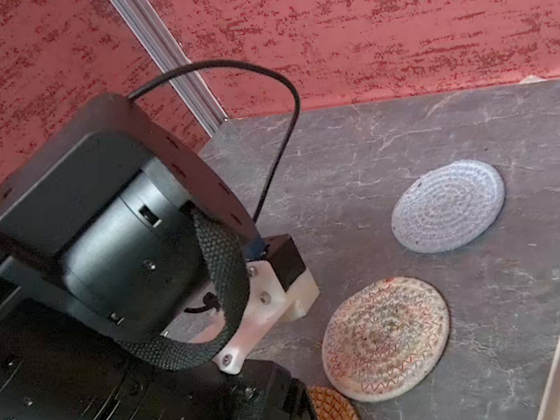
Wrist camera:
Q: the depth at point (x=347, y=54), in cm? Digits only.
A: 62.4
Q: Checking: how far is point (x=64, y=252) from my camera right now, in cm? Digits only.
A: 16.8
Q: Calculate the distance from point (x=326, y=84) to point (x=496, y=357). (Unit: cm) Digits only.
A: 49.5
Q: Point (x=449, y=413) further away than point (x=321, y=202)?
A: no
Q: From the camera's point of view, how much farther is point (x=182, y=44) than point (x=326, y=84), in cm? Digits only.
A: 13.4
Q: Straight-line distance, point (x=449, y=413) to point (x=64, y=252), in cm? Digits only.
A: 23.3
